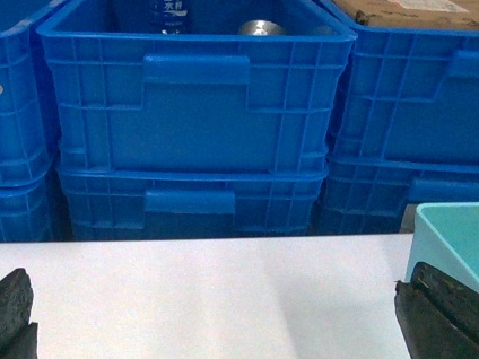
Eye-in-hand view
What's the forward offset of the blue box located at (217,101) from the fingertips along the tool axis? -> 14.6 in
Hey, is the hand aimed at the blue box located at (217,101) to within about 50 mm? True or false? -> false
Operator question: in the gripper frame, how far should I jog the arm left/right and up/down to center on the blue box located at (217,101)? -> 1.2 in right and 4.2 in down
